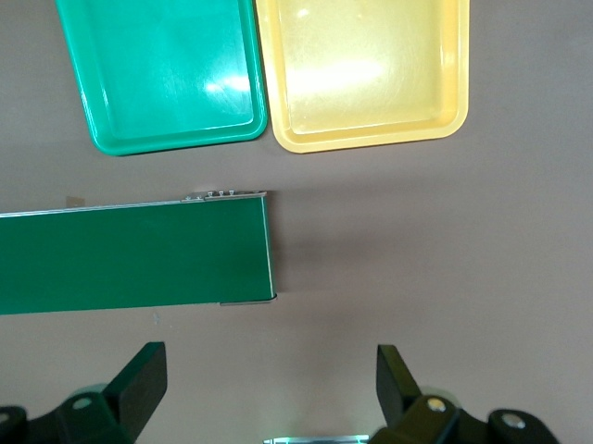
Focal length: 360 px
### how far away is the spot at column 248, row 252 from the camera in this shot
I need it in inches. A rough figure will do.
20

### How far is the spot at column 322, row 134 from me, looking through this camera (inches)? A rough figure will do.
20

### How far away does the spot at column 173, row 118 sit from the point where this was shot (inches)? A rough figure will do.
20

### What depth would a depth sensor at the camera report for the spot at column 164, row 377 (inches)? A rough figure will do.
6

### Estimate the camera's range to the spot at column 389, row 274. I need it in inches. A rough figure will do.
23

### For this photo, is the spot at column 73, row 129 or the spot at column 215, row 349 closer to the camera?
spot at column 73, row 129

### Length of the straight line joining the spot at column 248, row 252 and the spot at column 215, row 349 (inches)? A rough figure will do.
9

### Can you measure the spot at column 322, row 134 to the spot at column 173, row 118 (inches)? A rough figure will do.
9

